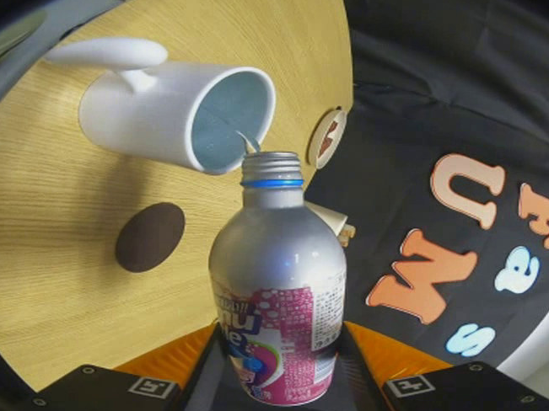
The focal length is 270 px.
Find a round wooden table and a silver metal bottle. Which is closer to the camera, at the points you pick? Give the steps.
Round wooden table: pixel (65, 269), depth ≈ 16.6 cm
Silver metal bottle: pixel (280, 278), depth ≈ 10.7 cm
Comparison: 10.7 < 16.6
Answer: silver metal bottle
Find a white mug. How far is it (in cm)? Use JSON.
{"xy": [174, 114], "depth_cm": 11.8}
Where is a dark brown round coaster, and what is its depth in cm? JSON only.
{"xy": [149, 237], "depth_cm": 26.0}
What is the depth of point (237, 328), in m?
0.12
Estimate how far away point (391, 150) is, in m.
0.84
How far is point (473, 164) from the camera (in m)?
0.76
